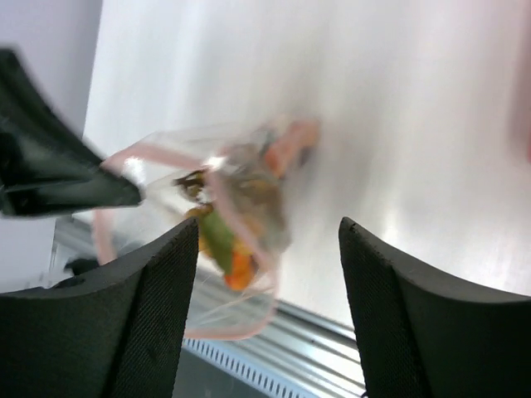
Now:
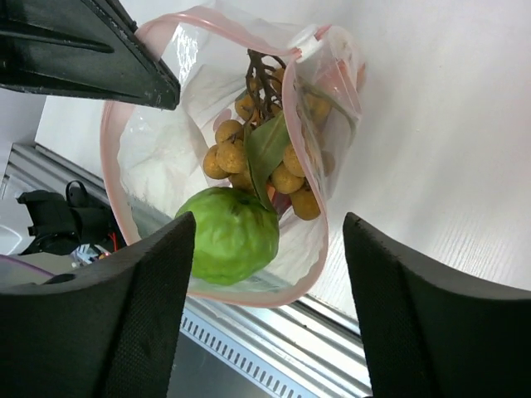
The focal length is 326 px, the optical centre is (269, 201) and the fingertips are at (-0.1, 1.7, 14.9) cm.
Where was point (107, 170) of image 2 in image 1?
[104, 252]
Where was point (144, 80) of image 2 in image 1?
[114, 192]
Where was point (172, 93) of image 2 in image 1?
[135, 196]
